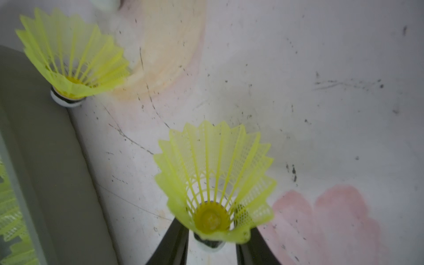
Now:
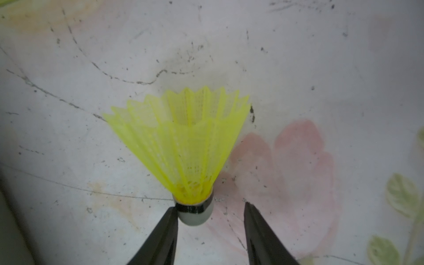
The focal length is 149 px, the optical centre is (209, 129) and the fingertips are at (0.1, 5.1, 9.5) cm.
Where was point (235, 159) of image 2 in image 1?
[277, 211]
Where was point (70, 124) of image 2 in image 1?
[147, 165]
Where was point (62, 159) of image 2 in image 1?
[139, 189]
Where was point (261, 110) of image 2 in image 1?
[303, 172]
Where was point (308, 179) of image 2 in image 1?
[350, 240]
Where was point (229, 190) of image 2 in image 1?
[270, 235]
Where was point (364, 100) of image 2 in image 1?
[417, 175]
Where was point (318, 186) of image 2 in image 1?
[361, 248]
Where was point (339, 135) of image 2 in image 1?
[387, 205]
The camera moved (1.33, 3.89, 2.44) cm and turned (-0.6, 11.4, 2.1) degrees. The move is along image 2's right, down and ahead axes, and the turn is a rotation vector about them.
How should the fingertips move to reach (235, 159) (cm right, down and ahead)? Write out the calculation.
Match in image 1: (277, 211)
Lens distortion: small, but non-square pixels can throw off triangulation
Depth ~ 10.6 cm
Right of the camera = (x - centre x) * depth / focal length = (235 - 209) * 10.6 / 149 = 1.8 cm
Down from the camera = (y - centre y) * depth / focal length = (159 - 129) * 10.6 / 149 = 2.1 cm
From the fingertips = (right, down, depth) - fingertips = (1.8, 2.1, 10.6) - (0.1, 5.1, 9.5) = (1.7, -3.0, 1.1) cm
If I closed now, would that point be between the fingertips? no
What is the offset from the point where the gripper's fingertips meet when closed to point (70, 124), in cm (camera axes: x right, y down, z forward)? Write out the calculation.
Match in image 1: (147, 165)
Lens distortion: small
Corrected for the turn = (147, 165) rotated by (0.6, -11.4, -2.1) degrees = (110, 170)
Disparity in y = 170 - 124 = 46 px
Pixels from centre = 170 - 129 = 41 px
Depth = (focal length * move down - pixels from centre * move ahead) / disparity = (149 * 3.89 - 41 * 2.44) / 46 = (579.61 - 100.04) / 46 = 479.57 / 46 = 10.4 cm
Right of the camera = (x - centre x) * depth / focal length = (70 - 209) * 10.4 / 149 = -9.7 cm
Down from the camera = (y - centre y) * depth / focal length = (124 - 129) * 10.4 / 149 = -0.3 cm
From the fingertips = (right, down, depth) - fingertips = (-9.7, -0.3, 10.4) - (0.1, 5.1, 9.5) = (-9.8, -5.4, 0.9) cm
If I closed now, would that point be between the fingertips? no
